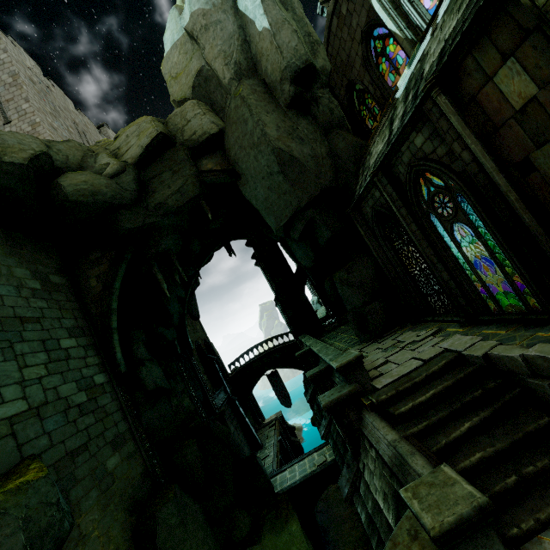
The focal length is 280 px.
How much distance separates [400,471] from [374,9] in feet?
51.6

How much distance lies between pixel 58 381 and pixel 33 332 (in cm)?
194

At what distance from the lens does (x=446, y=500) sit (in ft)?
12.6

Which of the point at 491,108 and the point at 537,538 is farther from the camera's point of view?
the point at 491,108

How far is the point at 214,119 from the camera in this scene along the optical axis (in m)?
13.8

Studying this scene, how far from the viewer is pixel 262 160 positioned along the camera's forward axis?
12602 mm

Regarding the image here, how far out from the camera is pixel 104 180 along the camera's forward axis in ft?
41.0

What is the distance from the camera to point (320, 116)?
42.7 ft

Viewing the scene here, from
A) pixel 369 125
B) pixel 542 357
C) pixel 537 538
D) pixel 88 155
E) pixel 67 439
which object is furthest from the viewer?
pixel 369 125

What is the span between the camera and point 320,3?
17.3m

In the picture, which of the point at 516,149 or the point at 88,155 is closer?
the point at 516,149

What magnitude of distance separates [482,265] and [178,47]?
23402 millimetres

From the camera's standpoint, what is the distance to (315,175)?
12266mm

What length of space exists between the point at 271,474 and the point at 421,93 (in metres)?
24.2

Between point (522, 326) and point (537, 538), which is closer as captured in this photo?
point (537, 538)

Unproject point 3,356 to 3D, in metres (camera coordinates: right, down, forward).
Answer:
(-8.23, 2.46, 8.32)

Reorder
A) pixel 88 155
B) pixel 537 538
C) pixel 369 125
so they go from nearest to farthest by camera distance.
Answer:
pixel 537 538, pixel 88 155, pixel 369 125

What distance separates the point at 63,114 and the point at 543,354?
93.6 feet

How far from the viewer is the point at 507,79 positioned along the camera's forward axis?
472 cm

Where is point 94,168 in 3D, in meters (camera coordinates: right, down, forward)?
(-8.30, -4.89, 12.67)

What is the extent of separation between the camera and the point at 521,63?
445cm

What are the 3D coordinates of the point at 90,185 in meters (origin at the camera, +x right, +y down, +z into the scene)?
(-7.98, -3.89, 11.90)

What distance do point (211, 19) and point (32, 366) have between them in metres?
16.7
